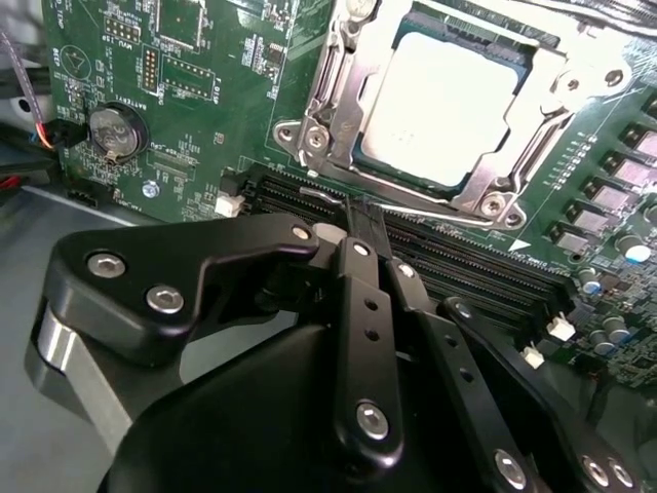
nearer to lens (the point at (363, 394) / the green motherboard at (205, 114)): the point at (363, 394)
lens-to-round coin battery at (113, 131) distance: 161 mm
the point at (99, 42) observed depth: 148 mm
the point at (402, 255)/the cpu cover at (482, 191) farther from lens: the point at (402, 255)
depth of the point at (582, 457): 79 mm
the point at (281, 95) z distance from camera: 147 mm
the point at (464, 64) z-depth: 123 mm
